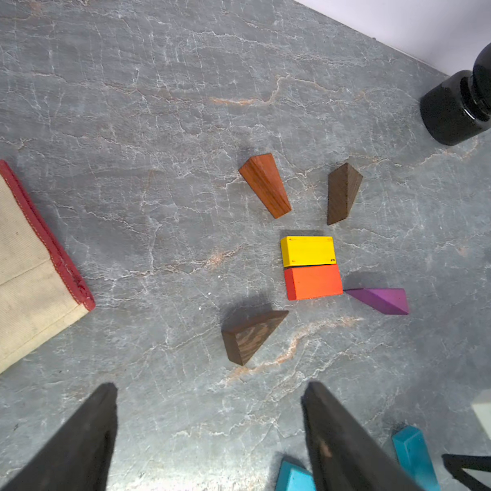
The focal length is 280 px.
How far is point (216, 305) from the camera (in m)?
0.26
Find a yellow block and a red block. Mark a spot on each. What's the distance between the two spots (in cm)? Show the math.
Yellow block: pixel (304, 251), depth ≈ 28.8 cm
Red block: pixel (312, 282), depth ≈ 28.3 cm
Difference in the image plane ≈ 3.0 cm
Depth difference = 28.8 − 28.3 = 0.5 cm
Straight-line distance = √(difference in the image plane² + depth difference²) = √(3.0² + 0.5²) = 3.0 cm
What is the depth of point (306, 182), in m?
0.33
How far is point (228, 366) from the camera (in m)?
0.25
